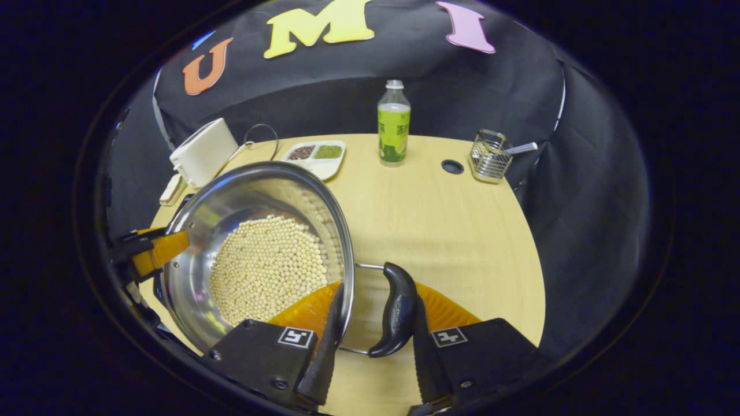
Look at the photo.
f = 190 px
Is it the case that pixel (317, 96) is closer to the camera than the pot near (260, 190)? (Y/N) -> N.
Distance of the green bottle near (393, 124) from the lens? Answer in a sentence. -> The green bottle near (393, 124) sits about 31.2 centimetres away.
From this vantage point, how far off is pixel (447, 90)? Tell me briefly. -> 43.1 centimetres or so.
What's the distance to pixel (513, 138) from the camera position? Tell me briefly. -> Looks like 52.0 centimetres.
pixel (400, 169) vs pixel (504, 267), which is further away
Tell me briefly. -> pixel (400, 169)
